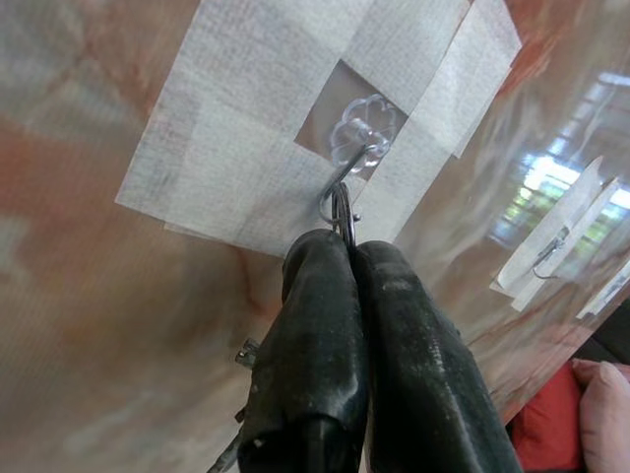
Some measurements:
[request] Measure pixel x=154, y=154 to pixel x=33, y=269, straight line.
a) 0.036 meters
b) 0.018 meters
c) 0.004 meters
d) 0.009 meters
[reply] a) 0.036 meters
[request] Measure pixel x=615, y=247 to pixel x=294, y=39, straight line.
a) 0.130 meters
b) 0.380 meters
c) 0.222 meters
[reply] b) 0.380 meters
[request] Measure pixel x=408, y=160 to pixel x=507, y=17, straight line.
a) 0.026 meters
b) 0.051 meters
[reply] b) 0.051 meters
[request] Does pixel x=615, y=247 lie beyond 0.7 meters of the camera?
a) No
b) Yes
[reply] a) No
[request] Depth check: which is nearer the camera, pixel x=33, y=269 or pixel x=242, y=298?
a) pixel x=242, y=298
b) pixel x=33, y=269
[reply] b) pixel x=33, y=269
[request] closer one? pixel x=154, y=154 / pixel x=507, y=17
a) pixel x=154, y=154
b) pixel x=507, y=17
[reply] a) pixel x=154, y=154
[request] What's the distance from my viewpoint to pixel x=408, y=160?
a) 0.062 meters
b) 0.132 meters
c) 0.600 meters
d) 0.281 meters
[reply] b) 0.132 meters
